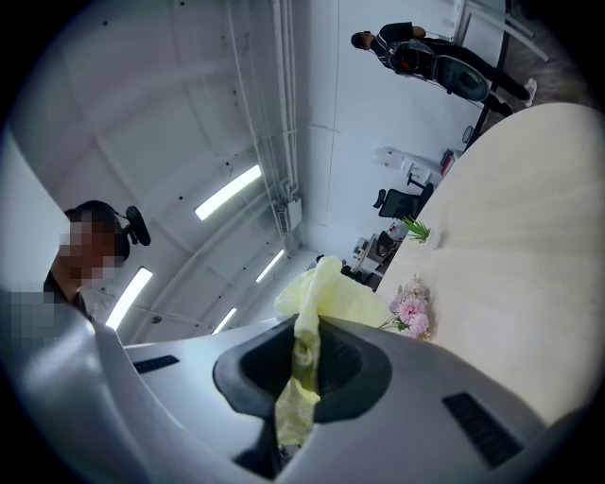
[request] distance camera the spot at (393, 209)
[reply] 205.1 cm
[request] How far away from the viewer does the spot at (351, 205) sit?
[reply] 332.2 cm
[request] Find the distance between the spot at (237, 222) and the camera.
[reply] 327.8 cm
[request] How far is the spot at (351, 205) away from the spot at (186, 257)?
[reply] 394.5 cm
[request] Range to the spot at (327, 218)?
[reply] 417.7 cm
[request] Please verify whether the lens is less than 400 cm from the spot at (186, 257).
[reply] Yes
